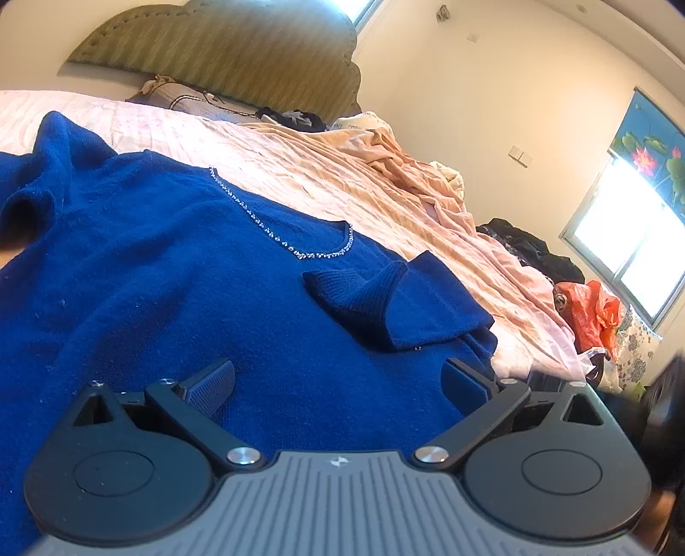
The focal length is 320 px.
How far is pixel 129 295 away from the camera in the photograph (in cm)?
12.5

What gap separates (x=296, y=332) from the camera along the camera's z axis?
0.622 feet

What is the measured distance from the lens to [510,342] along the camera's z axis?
41.4 cm

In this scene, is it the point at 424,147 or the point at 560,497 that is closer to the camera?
the point at 560,497

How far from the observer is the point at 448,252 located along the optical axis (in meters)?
0.644

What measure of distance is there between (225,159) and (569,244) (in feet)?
7.672

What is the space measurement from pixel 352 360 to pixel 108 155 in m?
0.267

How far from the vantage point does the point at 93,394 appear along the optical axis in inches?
2.86

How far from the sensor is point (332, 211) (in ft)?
1.478

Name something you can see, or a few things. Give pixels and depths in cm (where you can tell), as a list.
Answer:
- sparkly beaded neckline [274,235]: 28.7 cm
- dark blue knit sweater [171,278]: 15.9 cm
- grey pillow [180,101]: 84.1 cm
- pink bedsheet [343,180]
- orange plastic bag [591,312]: 76.1 cm
- padded olive headboard [223,47]: 109.1 cm

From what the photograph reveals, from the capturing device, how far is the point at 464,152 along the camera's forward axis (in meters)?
2.100

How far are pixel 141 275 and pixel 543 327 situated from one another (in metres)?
0.748

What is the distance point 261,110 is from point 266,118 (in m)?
0.137

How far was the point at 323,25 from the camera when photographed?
1358mm

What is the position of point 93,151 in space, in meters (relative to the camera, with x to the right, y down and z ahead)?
(-0.204, -0.114, 0.193)

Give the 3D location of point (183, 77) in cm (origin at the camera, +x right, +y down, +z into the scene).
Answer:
(-67.2, -92.2, 106.7)

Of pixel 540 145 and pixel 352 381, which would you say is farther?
pixel 540 145

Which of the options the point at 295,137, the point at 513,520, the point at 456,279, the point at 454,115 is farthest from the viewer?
the point at 454,115
